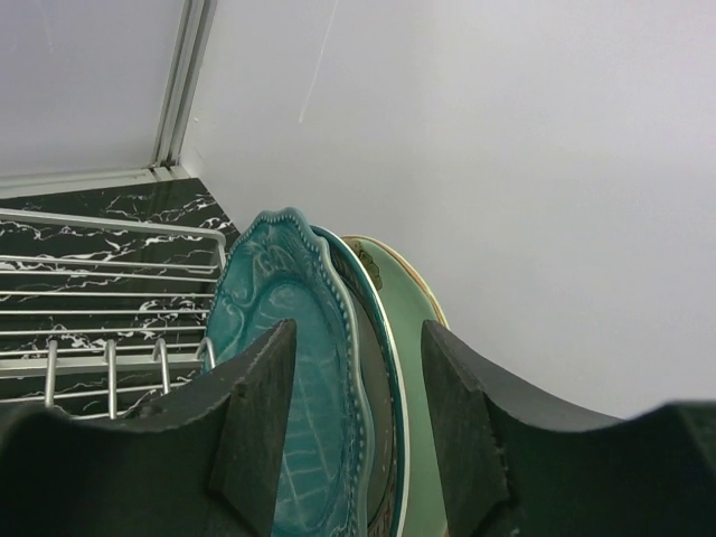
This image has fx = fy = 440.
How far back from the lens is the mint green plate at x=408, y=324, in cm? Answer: 19.2cm from the camera.
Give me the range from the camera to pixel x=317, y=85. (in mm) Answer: It's 523mm away.
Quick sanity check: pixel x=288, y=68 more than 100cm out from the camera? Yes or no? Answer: No.
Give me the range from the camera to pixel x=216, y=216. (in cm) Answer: About 70.8cm from the camera.
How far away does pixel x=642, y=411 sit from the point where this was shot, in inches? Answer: 15.2in.
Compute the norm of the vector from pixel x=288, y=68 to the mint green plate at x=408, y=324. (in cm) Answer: They're about 46.6cm apart.
